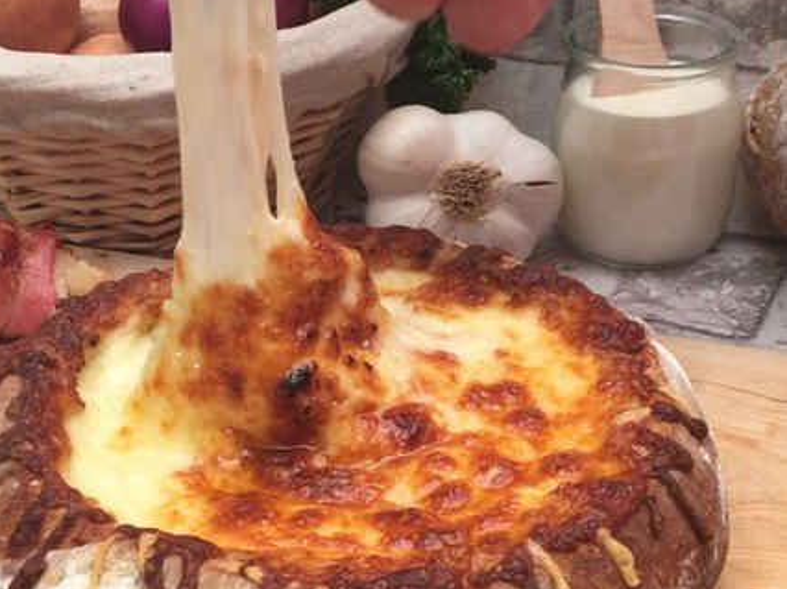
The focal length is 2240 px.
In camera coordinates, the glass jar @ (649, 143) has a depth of 80.7 cm.
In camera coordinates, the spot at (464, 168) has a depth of 81.5 cm.
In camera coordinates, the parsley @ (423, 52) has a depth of 84.9 cm.
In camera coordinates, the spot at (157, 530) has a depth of 62.5 cm.
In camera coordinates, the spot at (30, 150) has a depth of 79.5 cm.
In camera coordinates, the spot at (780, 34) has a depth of 86.2 cm.
